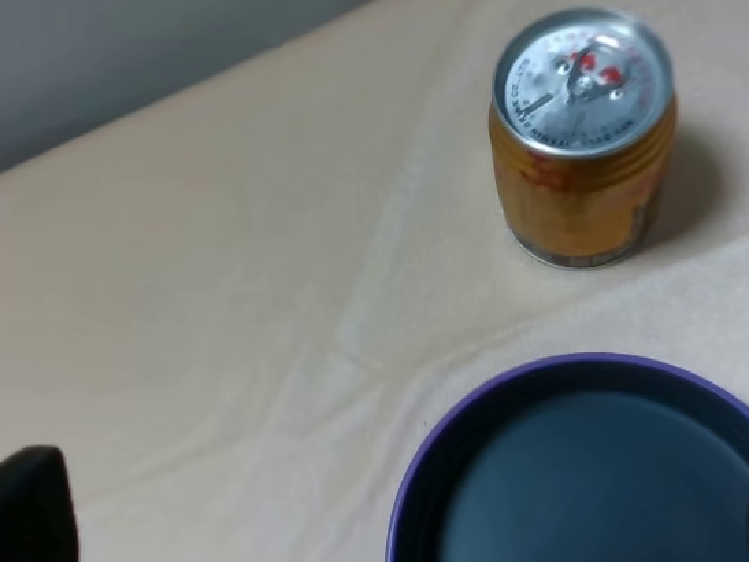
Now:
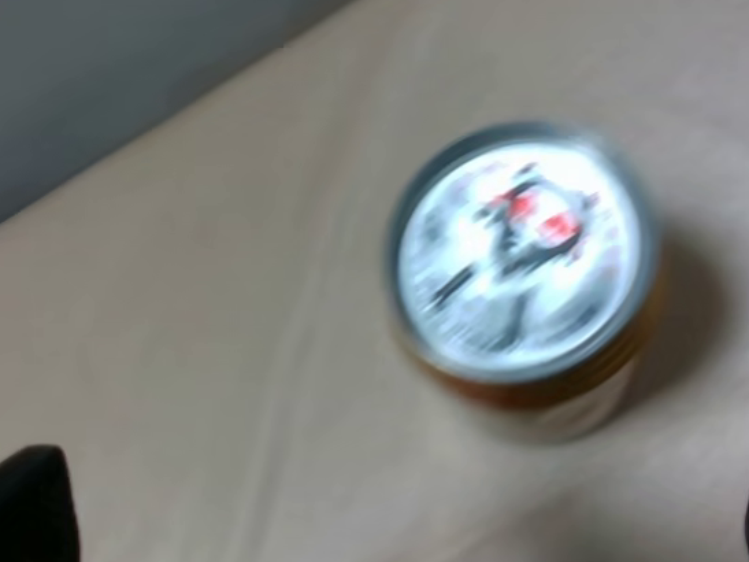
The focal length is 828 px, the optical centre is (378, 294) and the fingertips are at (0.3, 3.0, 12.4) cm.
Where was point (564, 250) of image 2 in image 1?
[613, 88]
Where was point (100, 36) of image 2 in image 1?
out of view
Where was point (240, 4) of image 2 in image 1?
out of view
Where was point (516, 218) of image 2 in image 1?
[583, 68]
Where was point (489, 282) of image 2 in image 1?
[562, 104]
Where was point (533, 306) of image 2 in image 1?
[591, 119]
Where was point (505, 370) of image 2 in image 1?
[569, 153]
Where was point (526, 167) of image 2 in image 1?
[590, 38]
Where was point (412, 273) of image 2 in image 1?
[512, 95]
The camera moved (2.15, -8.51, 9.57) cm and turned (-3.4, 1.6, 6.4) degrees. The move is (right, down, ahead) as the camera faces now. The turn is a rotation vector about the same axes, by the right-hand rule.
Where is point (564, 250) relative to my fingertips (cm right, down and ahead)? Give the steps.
Same point in image 1: (613, 88)
Lens distortion: small
Without the rotation = (613, 88) rotated by (3.4, -1.6, -6.4) degrees = (565, 13)
Disparity in y = 13 - 250 = -237 px
Pixels from centre = 13 - 294 = -281 px
Depth = (focal length * move down - pixels from centre * move ahead) / disparity = (828 * (-8.51) - (-281) * 9.57) / (-237) = (-7046.28 - (-2689.17)) / (-237) = -4357.11 / (-237) = 18.4 cm
Right of the camera = (x - centre x) * depth / focal length = (564 - 378) * 18.4 / 828 = 4.1 cm
Down from the camera = (y - centre y) * depth / focal length = (250 - 294) * 18.4 / 828 = -1.0 cm
Offset = (right, down, depth) - fingertips = (4.1, -1.0, 18.4) - (0.3, 3.0, 12.4) = (3.8, -4.0, 6.0) cm
Would closing now pinch that exact spot? no
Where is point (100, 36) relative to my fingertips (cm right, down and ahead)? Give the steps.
Same point in image 1: out of view, so can't triangulate
Depth ~ 31.8 cm
Right of the camera = (x - centre x) * depth / focal length = (100 - 378) * 31.8 / 828 = -10.7 cm
Down from the camera = (y - centre y) * depth / focal length = (36 - 294) * 31.8 / 828 = -9.9 cm
Offset = (right, down, depth) - fingertips = (-10.7, -9.9, 31.8) - (0.3, 3.0, 12.4) = (-11.0, -12.9, 19.4) cm
Would closing now pinch that exact spot? no
